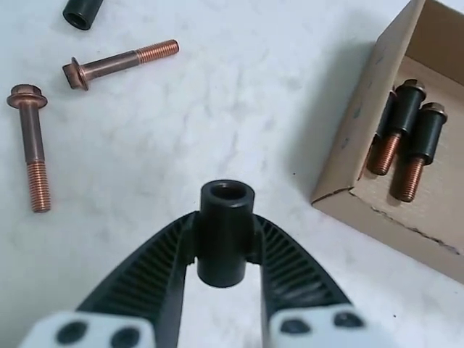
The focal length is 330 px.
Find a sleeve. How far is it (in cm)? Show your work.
Position in the image: (227, 250)
Opposite edges: (222, 179), (229, 286)
Size in pixels = √((229 − 222)² + (286 − 179)²) = 107 px
True size ≈ 4.2 cm
Distance from the camera = focal length × true size ÷ size in pixels = 330 × 4.2 ÷ 107 = 13.0 cm
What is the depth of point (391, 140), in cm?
22.3
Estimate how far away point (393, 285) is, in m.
0.207
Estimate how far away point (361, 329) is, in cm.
7.4
